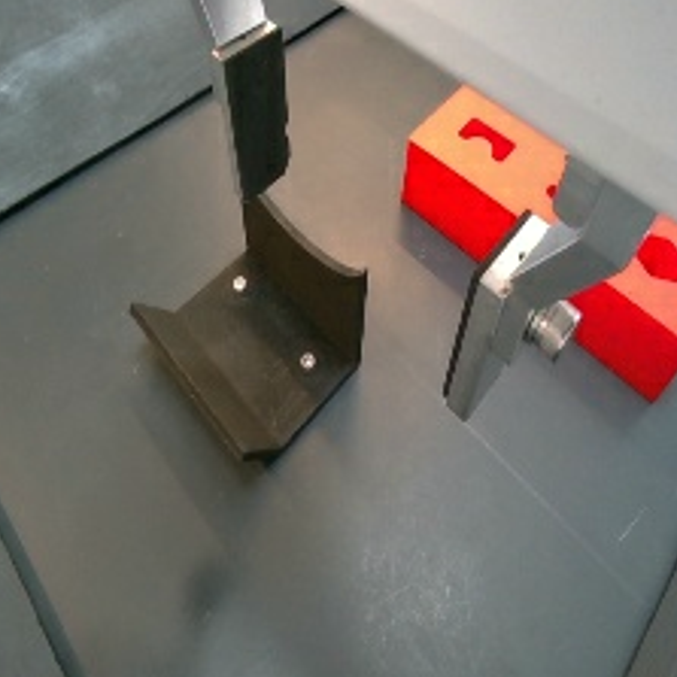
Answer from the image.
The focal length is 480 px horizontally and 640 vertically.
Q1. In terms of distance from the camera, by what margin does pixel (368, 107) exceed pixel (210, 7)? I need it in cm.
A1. Roughly 35.3 cm farther from the camera.

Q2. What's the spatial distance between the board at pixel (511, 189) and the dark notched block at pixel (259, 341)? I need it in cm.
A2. It comes to 20.6 cm.

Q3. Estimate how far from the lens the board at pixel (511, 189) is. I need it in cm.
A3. Roughly 35.9 cm from the viewpoint.

